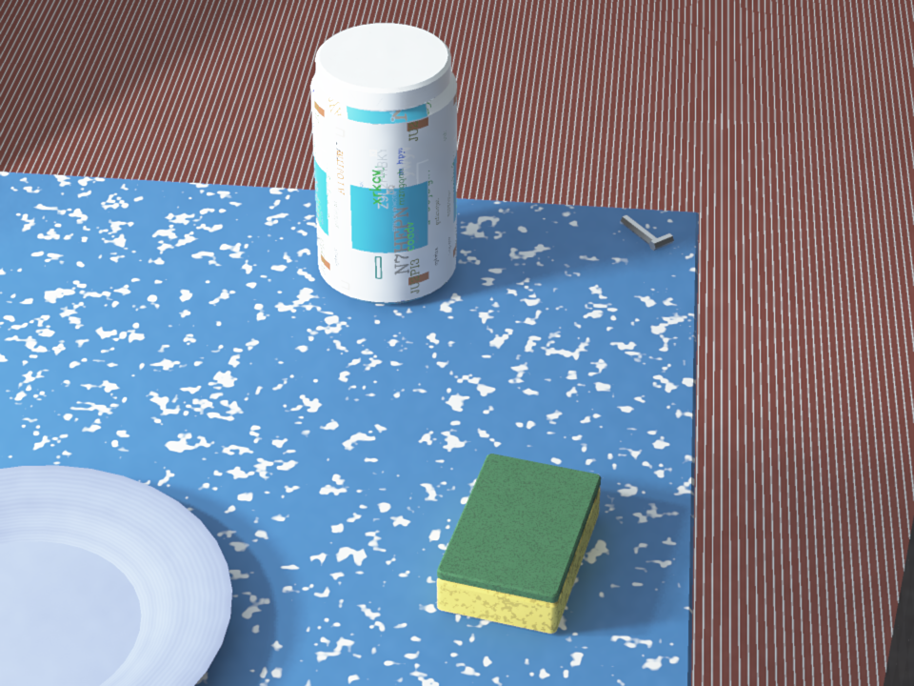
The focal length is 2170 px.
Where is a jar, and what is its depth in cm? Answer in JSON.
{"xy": [385, 162], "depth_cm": 123.4}
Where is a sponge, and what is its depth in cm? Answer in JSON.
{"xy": [519, 543], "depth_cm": 109.6}
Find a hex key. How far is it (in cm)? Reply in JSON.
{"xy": [646, 234], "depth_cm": 135.2}
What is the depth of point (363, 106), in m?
1.217
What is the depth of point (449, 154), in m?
1.260
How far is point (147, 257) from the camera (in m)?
1.340
